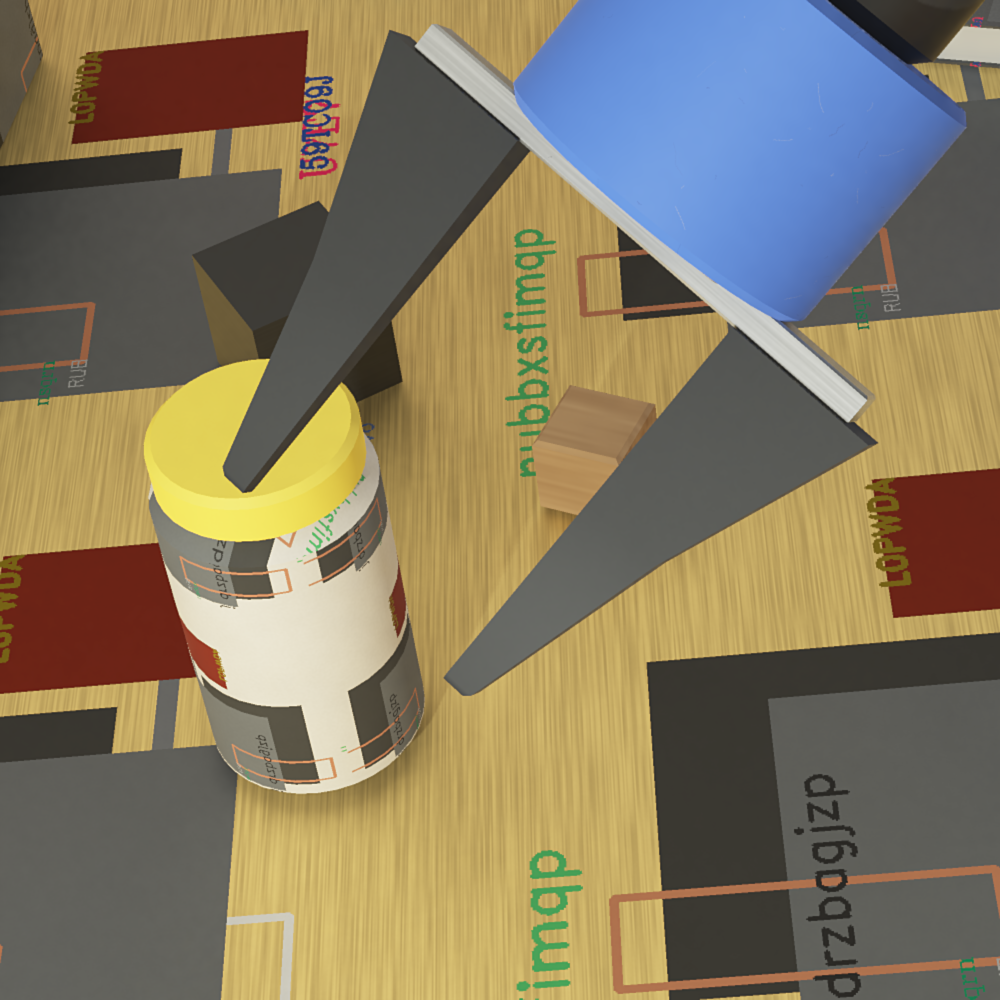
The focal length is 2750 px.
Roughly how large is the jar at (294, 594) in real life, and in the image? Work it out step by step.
Actual size ~ 12.2 cm
Edge pixels: (230, 364), (348, 785)
Size in pixels = sqrt((348 - 230)**2 + (785 - 364)**2) = 437 px
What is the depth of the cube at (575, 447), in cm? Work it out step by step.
Actual size ~ 3.7 cm
Edge pixels: (539, 492), (618, 396)
Size in pixels = sqrt((618 - 539)**2 + (492 - 396)**2) = 124 px
Depth = focal length * actual size / size in pixels = 2750 * 3.7 / 124 = 82.1 cm
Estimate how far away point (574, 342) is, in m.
0.88
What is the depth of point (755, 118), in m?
0.44
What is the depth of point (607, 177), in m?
0.45
